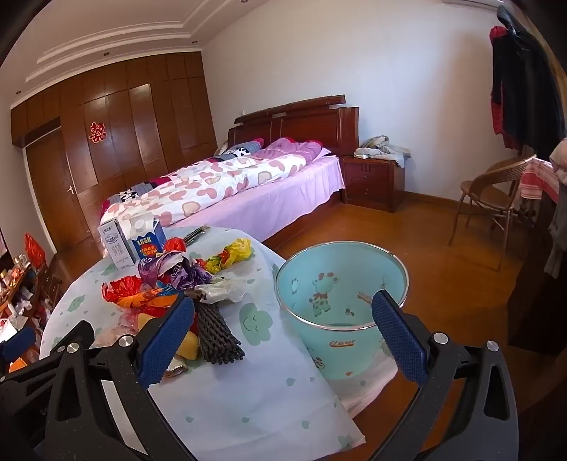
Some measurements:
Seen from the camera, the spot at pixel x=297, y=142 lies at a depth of 88.9 in.
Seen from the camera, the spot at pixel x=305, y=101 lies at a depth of 83.6 in.
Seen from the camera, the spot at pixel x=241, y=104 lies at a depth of 115.5 in.
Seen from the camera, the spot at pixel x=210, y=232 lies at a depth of 20.9 in.
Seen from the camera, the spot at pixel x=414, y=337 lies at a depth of 2.5 in.
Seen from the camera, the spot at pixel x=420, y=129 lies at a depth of 61.7 in.
